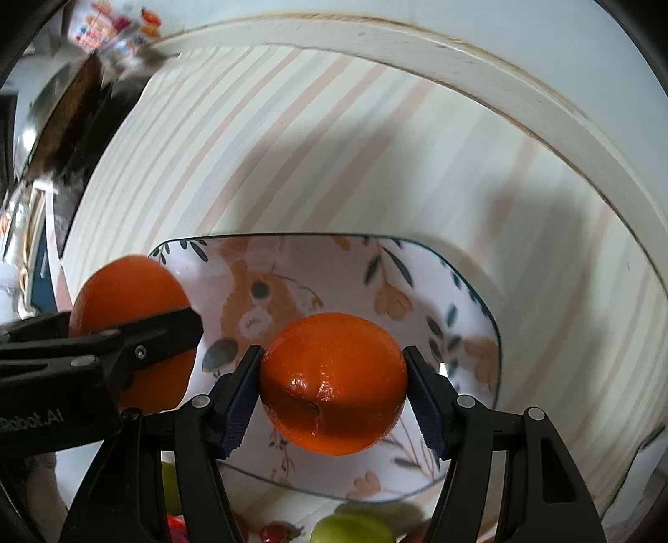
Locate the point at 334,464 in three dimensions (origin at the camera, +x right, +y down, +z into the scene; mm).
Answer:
(1, 98, 115)

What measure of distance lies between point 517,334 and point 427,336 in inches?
1.98

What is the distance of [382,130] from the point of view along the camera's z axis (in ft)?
0.44

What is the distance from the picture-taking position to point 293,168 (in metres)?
0.15

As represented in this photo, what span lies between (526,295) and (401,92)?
0.481ft

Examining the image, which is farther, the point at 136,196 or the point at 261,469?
the point at 136,196

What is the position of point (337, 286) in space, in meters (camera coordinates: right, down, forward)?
(0.002, 0.001, 0.128)

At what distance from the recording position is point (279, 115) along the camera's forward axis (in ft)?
0.51

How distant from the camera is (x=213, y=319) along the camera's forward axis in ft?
0.48

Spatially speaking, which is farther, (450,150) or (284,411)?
(450,150)

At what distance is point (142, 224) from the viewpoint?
0.620ft

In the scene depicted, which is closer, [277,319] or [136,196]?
[277,319]

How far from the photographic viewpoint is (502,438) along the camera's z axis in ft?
0.18

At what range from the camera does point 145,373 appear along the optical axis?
0.07 m

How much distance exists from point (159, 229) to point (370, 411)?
0.21 metres

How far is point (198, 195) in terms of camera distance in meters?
0.17
